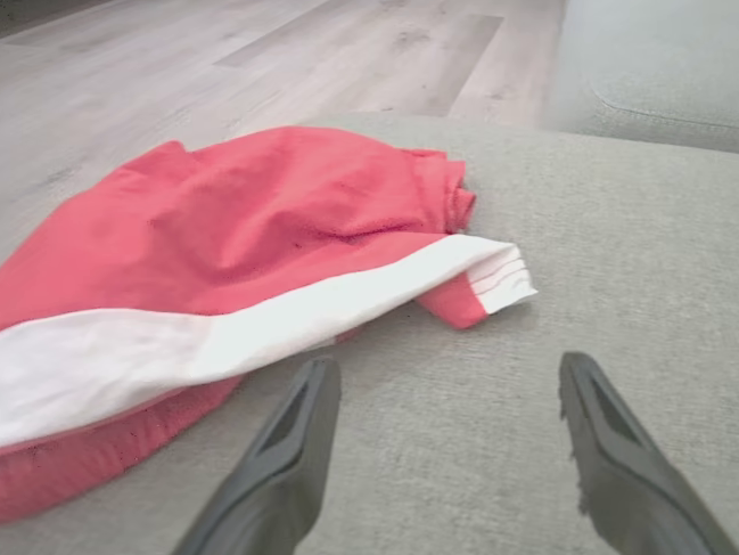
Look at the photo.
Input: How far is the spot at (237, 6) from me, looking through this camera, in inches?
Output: 91.2
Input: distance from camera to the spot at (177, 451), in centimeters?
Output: 19.4
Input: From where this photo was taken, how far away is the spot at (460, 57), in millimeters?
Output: 1796
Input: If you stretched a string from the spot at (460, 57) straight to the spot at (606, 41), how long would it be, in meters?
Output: 1.182
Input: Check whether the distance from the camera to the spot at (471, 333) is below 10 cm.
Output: No.
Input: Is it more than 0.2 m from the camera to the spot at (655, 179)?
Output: Yes.
